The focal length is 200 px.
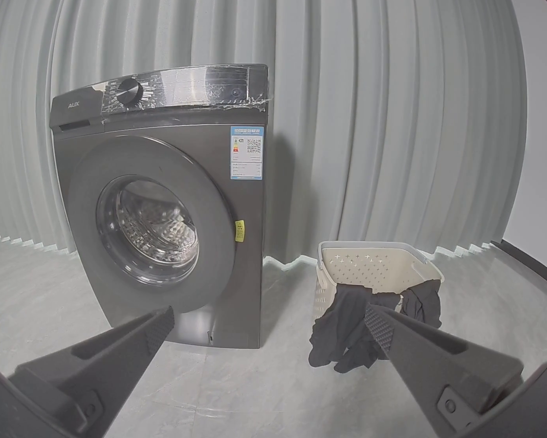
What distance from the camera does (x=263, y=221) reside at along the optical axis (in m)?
0.47

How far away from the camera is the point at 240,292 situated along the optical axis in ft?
1.78

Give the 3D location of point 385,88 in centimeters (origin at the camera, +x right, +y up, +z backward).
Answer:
(55.9, 63.7, -82.3)

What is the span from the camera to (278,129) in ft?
3.02

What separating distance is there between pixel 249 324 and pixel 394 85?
128.5 cm

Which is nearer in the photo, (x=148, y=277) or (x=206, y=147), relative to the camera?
(x=206, y=147)

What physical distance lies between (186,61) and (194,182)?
80.0cm

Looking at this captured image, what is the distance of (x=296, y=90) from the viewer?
32.15 inches

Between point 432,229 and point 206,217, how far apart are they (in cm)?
145.5

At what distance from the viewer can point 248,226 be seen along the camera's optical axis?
46.8 cm

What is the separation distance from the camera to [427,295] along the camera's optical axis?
470 millimetres

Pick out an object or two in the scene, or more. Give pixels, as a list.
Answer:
- round recessed screw [450,404]

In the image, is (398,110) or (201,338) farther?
(398,110)

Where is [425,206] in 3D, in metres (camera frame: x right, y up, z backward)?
(0.928, 0.063, -1.079)

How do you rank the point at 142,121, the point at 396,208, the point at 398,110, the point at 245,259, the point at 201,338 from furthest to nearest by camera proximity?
1. the point at 396,208
2. the point at 398,110
3. the point at 201,338
4. the point at 245,259
5. the point at 142,121

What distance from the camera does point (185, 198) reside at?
0.41 m

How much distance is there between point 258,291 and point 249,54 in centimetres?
94.0

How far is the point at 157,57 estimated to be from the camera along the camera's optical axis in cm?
71.3
